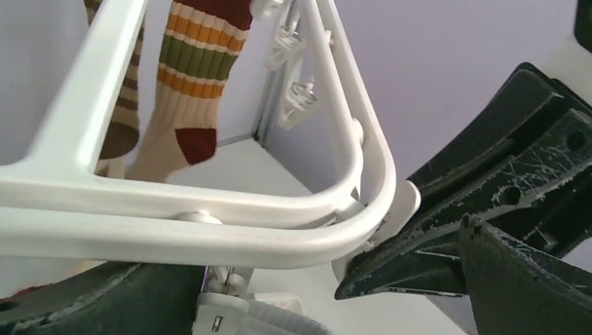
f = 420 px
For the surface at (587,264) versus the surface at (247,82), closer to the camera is the surface at (587,264).
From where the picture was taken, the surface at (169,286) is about 0.116 m away.
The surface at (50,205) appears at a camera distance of 0.103 m.
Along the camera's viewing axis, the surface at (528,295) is 0.089 m out.
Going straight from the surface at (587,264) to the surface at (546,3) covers 0.400 m.
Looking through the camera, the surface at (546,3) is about 0.554 m away.
